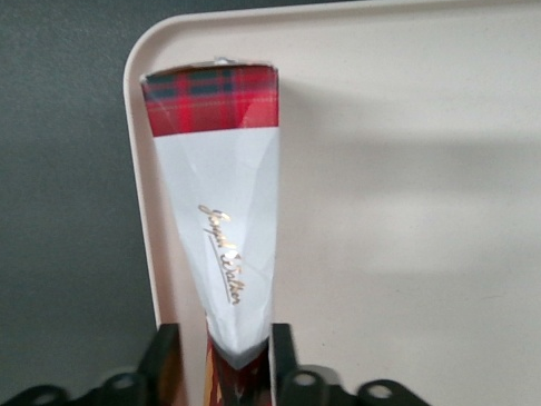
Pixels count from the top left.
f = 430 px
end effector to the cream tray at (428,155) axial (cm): 7.5
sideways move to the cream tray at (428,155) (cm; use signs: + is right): 10.5
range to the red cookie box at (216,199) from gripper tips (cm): 6.5
